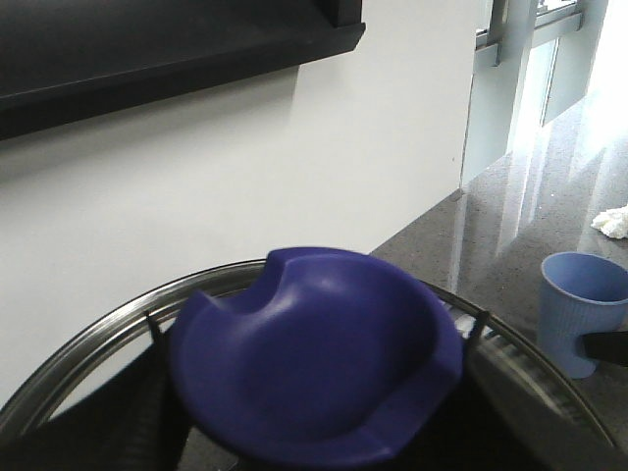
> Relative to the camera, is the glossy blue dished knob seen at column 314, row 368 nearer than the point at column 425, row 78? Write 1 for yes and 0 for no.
1
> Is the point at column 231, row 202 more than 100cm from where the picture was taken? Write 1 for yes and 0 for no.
0
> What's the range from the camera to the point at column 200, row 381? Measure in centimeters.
8.5
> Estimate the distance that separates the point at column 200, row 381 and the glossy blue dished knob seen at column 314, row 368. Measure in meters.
0.023
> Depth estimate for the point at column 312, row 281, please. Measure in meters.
0.109
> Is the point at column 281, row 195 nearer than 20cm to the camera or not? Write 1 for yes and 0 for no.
0
